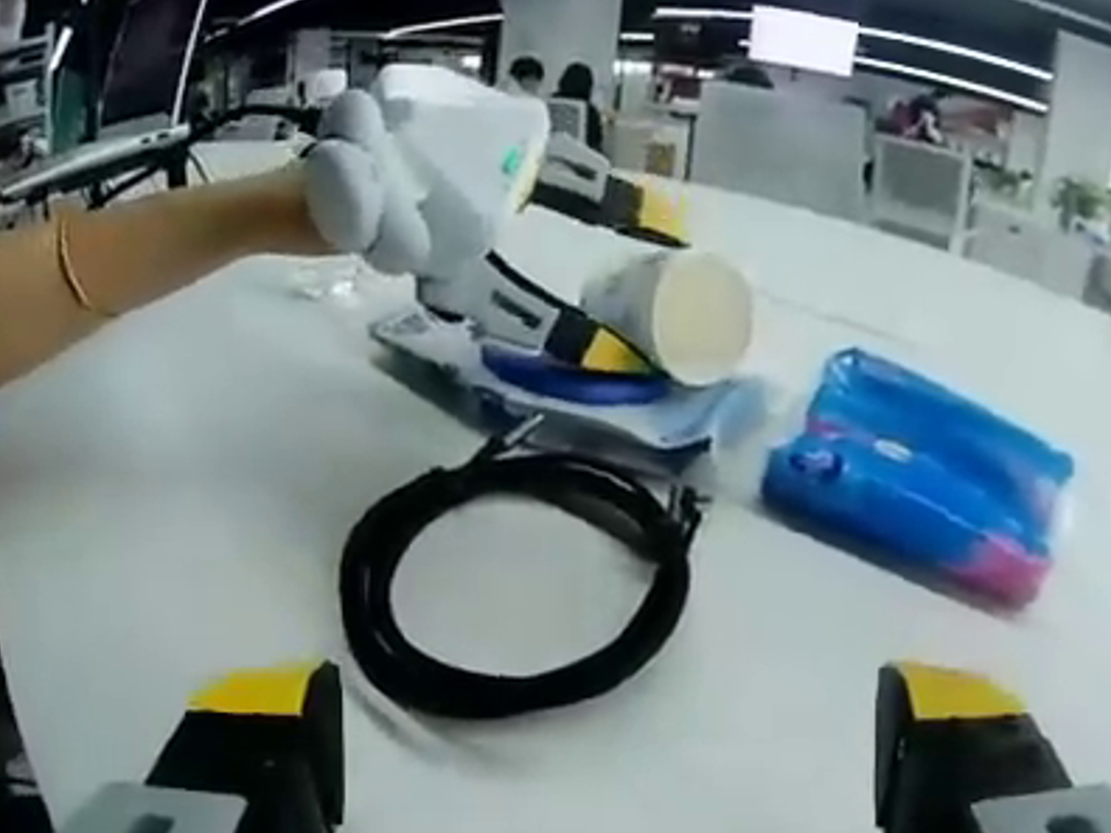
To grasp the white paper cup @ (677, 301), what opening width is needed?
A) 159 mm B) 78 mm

B

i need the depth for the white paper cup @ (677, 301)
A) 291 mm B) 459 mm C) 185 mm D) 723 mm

A

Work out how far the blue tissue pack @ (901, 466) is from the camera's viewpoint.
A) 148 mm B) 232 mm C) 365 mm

B

